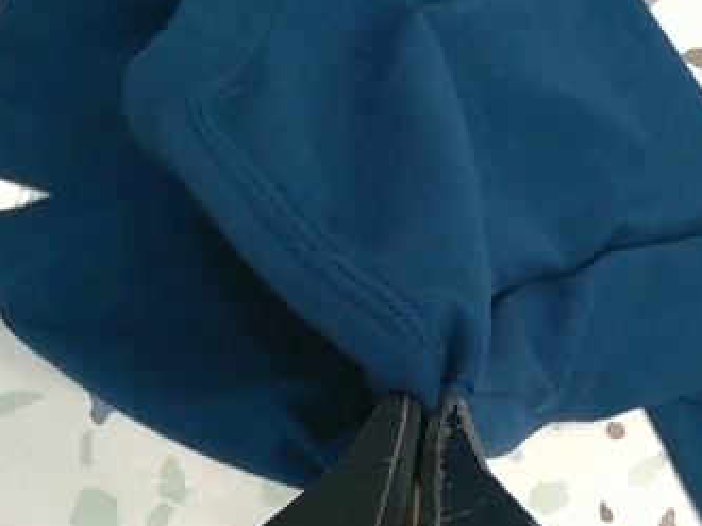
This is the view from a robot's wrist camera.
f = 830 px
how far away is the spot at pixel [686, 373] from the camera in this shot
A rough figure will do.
33cm.

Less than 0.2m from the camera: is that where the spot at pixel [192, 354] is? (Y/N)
N.

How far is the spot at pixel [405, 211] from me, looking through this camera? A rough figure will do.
28cm.

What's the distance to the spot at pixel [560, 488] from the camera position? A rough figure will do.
34cm.

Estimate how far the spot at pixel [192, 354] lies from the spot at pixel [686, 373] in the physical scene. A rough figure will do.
20cm.

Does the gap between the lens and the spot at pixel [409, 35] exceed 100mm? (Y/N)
Y.

